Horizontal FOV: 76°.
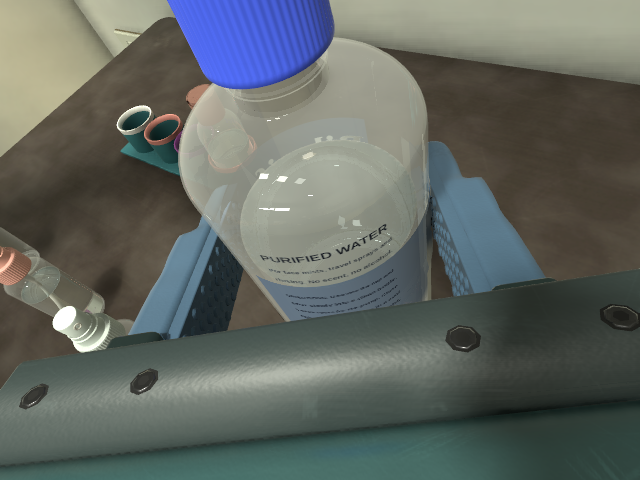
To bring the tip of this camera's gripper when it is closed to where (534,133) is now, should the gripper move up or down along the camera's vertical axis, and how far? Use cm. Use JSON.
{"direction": "up", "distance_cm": 7.2}

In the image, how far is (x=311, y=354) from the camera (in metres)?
0.062

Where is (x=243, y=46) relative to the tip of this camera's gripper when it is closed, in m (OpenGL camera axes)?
(-0.017, 0.014, 0.082)

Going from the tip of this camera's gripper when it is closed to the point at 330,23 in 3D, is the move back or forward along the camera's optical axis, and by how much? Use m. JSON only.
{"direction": "back", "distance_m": 0.074}

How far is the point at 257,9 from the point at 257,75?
11 millimetres

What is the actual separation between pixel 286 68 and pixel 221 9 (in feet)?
0.048

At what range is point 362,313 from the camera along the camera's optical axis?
0.067 metres

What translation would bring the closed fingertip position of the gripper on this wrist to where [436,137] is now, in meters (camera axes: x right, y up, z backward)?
(0.103, 0.074, -0.221)

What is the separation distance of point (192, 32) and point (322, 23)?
0.023 metres

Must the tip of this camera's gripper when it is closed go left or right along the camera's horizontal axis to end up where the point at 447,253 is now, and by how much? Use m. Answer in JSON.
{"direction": "right", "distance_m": 0.029}

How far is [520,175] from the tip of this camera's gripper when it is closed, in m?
0.242

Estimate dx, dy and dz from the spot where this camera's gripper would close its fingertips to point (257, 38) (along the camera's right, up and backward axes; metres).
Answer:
(-0.014, 0.015, 0.083)

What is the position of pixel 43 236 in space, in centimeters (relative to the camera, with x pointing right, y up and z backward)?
(-28.6, 0.4, -42.0)

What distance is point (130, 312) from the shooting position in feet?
1.128

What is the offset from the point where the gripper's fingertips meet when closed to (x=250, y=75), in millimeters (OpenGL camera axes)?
(-16, 11, 77)

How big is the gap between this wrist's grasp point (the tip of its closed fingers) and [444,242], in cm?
5.6

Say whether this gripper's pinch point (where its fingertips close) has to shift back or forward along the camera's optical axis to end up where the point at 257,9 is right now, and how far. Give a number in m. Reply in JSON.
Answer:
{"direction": "back", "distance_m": 0.086}

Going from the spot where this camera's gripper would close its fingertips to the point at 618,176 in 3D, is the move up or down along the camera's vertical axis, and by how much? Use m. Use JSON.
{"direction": "up", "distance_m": 0.029}

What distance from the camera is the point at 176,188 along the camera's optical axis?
1.359 ft

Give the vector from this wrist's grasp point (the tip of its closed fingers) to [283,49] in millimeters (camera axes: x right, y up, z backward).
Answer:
(-10, 14, 80)
